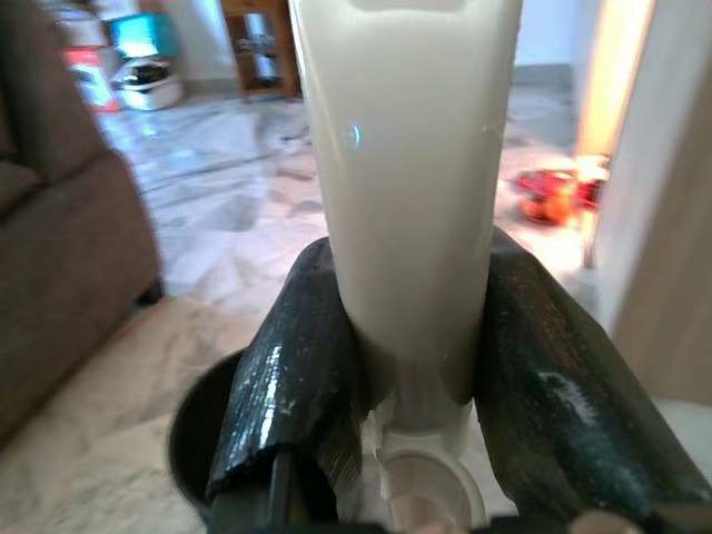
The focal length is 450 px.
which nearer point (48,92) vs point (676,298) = point (676,298)
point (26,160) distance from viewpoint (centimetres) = 90.6
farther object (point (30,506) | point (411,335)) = point (30,506)
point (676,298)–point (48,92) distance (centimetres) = 126.1
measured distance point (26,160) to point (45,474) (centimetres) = 64.7
